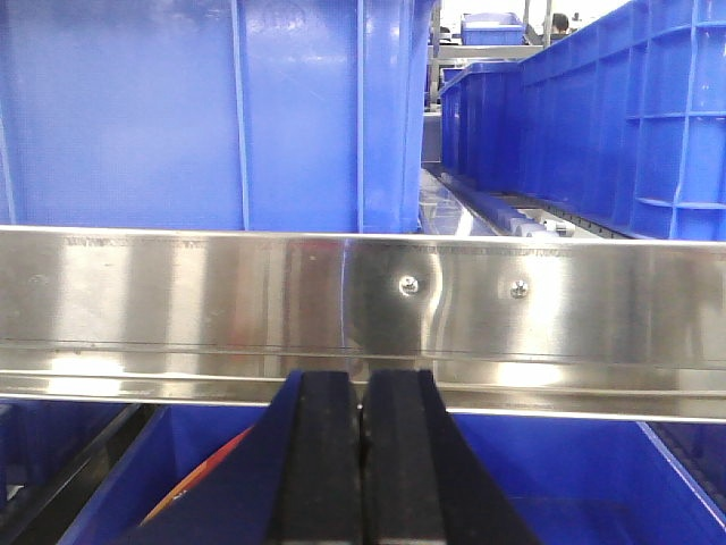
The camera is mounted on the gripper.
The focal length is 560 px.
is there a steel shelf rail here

Yes.

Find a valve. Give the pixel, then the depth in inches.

I don't see a valve.

